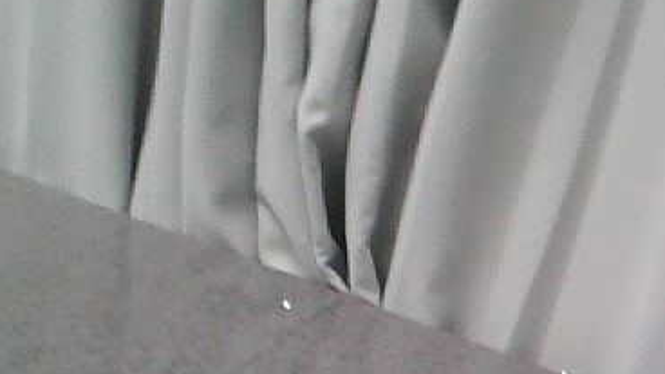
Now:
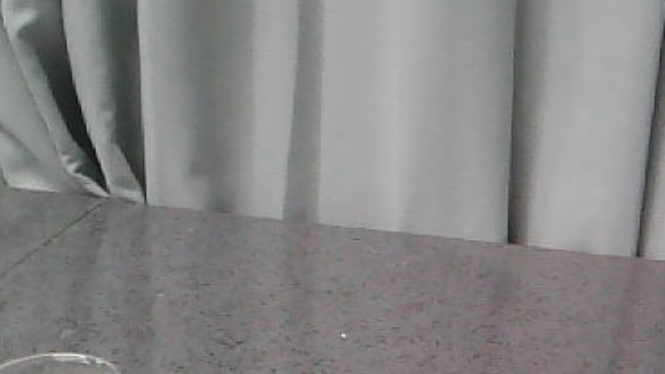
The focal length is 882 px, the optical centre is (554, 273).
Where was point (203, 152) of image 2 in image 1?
[446, 270]
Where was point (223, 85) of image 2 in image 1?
[481, 209]
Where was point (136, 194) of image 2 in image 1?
[374, 297]
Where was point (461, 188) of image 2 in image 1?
out of view
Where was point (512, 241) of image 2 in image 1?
out of view
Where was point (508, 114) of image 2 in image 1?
out of view
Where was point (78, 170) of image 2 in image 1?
[327, 263]
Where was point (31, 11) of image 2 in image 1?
[325, 114]
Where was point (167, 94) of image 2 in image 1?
[426, 211]
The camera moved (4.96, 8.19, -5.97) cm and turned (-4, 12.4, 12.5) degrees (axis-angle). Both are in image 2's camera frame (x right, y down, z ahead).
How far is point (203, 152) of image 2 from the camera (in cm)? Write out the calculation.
Same point in image 1: (446, 270)
Lens distortion: small
With the camera's turn undone = (446, 270) rotated by (4, -12.4, -12.5) degrees = (240, 253)
Parallax in y = 253 - 152 = 101 px
Pixels from centre = 253 - 273 = -20 px
Depth = (focal length * move down - pixels from centre * move ahead) / parallax = (882 * 8.19 - (-20) * (-5.97)) / 101 = (7223.58 - 119.4) / 101 = 7104.18 / 101 = 70.3 cm
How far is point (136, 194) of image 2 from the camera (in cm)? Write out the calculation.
Same point in image 1: (374, 297)
Lens distortion: small
With the camera's turn undone = (374, 297) rotated by (4, -12.4, -12.5) degrees = (168, 298)
Parallax in y = 298 - 194 = 104 px
Pixels from centre = 298 - 273 = 25 px
Depth = (focal length * move down - pixels from centre * move ahead) / parallax = (882 * 8.19 - 25 * (-5.97)) / 104 = (7223.58 - (-149.25)) / 104 = 7372.83 / 104 = 70.9 cm
